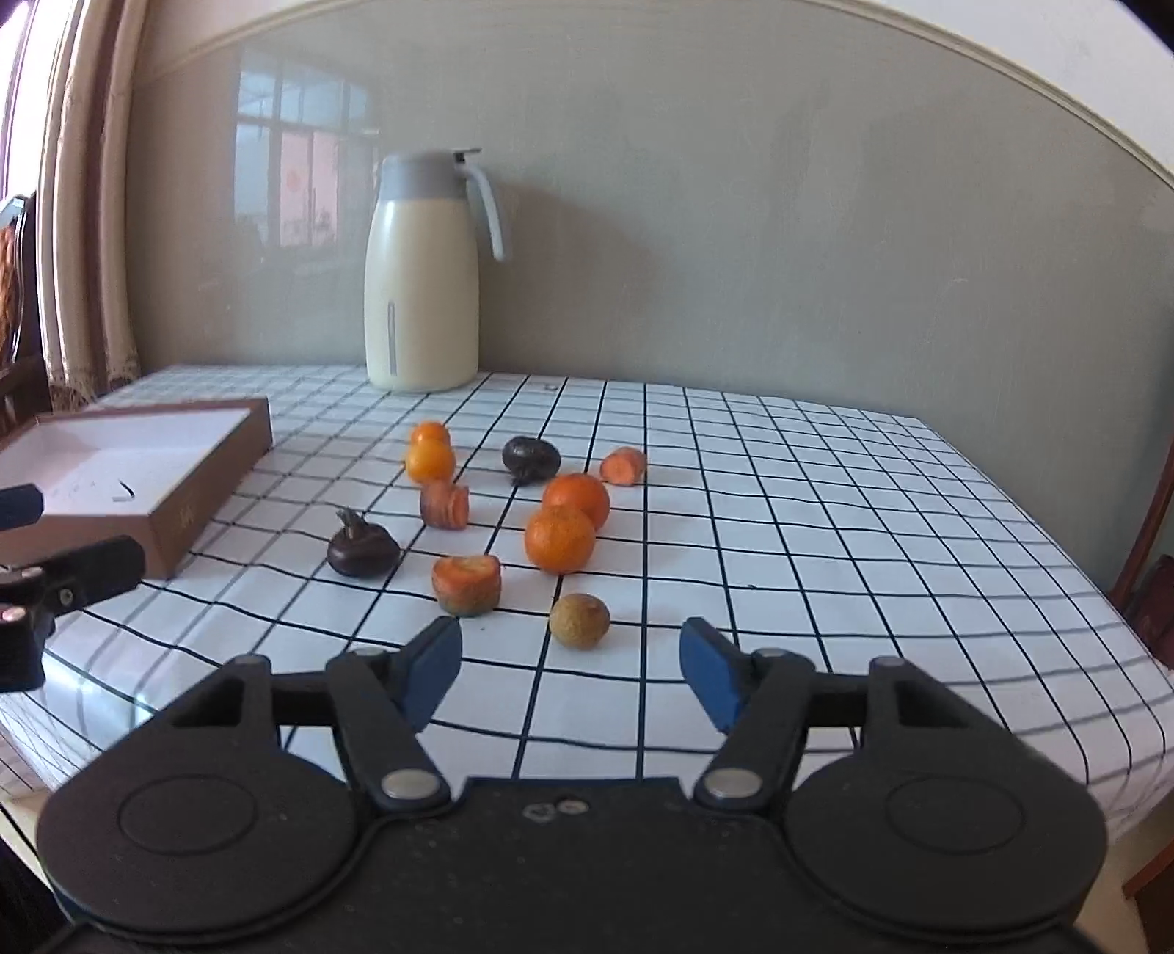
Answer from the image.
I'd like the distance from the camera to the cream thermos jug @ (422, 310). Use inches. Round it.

21 inches

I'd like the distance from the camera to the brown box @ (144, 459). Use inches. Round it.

16 inches

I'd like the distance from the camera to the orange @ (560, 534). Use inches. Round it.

12 inches

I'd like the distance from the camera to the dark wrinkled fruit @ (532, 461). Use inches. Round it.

16 inches

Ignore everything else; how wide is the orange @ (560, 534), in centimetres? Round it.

4 centimetres

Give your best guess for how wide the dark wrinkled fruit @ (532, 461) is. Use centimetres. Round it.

4 centimetres

